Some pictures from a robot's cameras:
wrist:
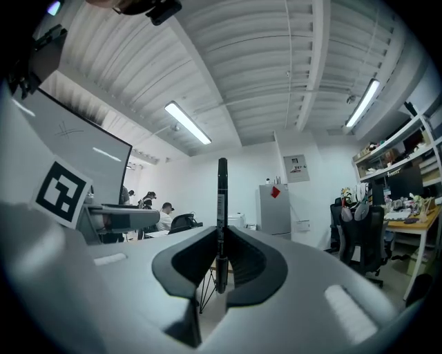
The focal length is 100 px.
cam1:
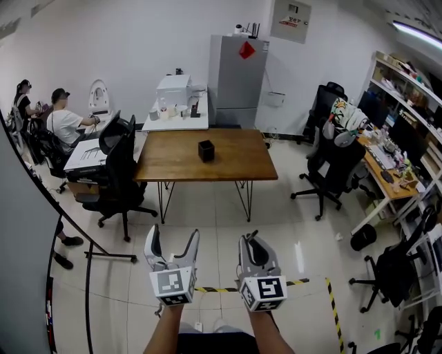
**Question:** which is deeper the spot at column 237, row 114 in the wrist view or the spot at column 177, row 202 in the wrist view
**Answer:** The spot at column 177, row 202 in the wrist view.

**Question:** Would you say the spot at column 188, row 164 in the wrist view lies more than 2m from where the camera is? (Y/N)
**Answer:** Y.

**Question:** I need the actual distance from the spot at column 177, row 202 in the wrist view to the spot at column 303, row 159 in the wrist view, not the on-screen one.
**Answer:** 3.55m.

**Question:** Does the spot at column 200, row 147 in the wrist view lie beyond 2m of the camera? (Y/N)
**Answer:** Y.

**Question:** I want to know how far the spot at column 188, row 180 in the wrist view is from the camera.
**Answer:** 3.09m.

